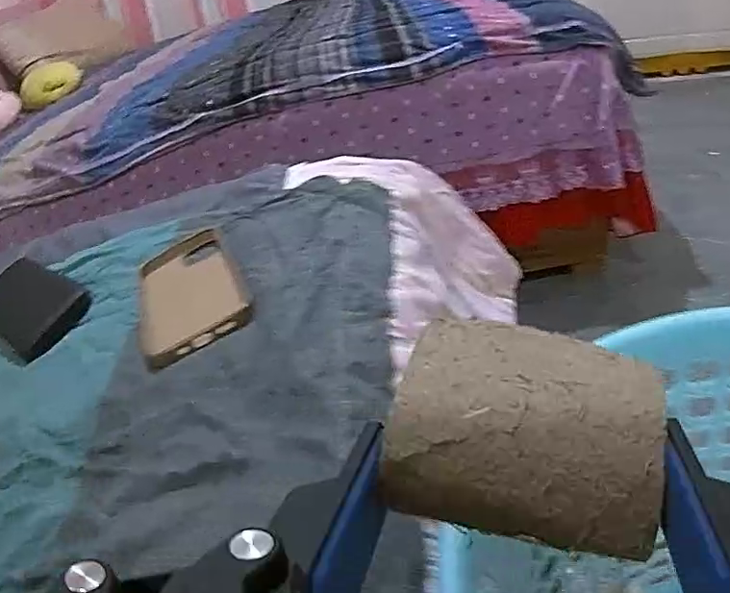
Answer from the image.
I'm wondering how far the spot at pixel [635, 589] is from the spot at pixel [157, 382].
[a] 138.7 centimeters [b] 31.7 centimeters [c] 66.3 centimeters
[b]
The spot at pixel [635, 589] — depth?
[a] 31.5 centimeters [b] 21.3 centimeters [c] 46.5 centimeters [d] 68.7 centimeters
[a]
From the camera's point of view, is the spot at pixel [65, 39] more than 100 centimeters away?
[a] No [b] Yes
[b]
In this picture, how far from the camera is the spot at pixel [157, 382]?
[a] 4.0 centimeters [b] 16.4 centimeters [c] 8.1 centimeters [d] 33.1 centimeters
[d]
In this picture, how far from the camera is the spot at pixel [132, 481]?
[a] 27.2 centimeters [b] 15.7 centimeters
[a]
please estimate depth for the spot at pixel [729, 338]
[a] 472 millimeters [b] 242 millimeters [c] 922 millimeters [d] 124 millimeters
[b]
